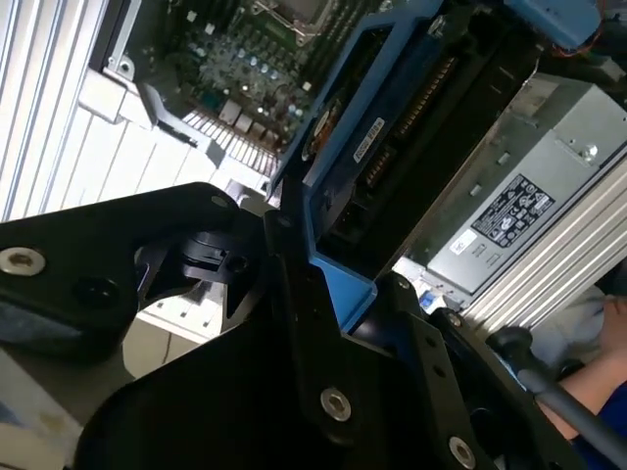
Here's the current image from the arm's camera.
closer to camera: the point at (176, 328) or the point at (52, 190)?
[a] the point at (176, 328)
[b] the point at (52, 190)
[b] the point at (52, 190)
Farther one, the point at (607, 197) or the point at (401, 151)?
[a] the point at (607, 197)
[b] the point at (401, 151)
[a] the point at (607, 197)
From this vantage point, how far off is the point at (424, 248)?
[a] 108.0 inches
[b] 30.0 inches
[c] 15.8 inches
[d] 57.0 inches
[c] 15.8 inches
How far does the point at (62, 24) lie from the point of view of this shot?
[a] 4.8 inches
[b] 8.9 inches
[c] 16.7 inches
[c] 16.7 inches
